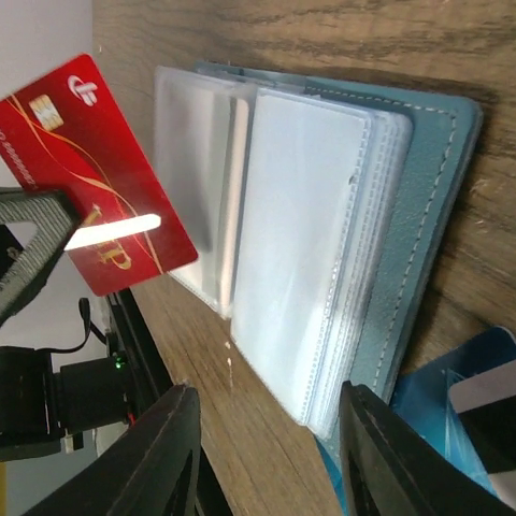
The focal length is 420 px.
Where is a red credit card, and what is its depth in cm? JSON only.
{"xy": [60, 133], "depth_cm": 15.4}
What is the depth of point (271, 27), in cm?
14.7
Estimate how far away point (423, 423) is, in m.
0.102
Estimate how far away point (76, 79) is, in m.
0.145
